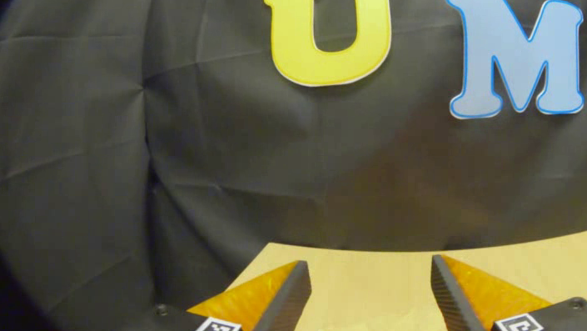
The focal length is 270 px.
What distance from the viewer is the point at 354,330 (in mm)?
389

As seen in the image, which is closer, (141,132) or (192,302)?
(141,132)

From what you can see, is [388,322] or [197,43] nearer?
[388,322]

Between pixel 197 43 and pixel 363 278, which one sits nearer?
pixel 363 278

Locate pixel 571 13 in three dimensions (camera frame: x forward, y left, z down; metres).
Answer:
(0.263, -0.638, -0.422)

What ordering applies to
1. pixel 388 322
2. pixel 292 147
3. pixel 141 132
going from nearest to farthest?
pixel 388 322
pixel 292 147
pixel 141 132

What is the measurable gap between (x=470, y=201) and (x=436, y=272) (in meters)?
0.52

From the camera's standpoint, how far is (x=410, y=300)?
43.5cm

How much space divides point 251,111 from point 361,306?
57.7 centimetres

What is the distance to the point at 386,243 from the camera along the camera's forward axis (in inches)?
24.94

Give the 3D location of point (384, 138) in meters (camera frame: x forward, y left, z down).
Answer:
(0.565, -0.201, -0.067)

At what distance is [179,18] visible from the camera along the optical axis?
0.73 meters

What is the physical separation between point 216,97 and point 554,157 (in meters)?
0.91

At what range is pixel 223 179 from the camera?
785mm

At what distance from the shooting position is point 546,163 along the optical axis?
16.20 inches

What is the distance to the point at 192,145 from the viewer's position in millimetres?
803

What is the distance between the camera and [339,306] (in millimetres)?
466

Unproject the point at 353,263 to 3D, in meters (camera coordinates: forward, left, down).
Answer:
(0.604, -0.132, 0.276)

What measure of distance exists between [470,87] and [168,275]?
129.2 cm

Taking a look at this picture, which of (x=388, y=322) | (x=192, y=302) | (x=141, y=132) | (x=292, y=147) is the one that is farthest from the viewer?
(x=192, y=302)

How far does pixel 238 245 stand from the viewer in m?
0.84

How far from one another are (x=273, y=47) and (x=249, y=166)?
1.182 feet

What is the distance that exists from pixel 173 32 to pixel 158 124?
354mm
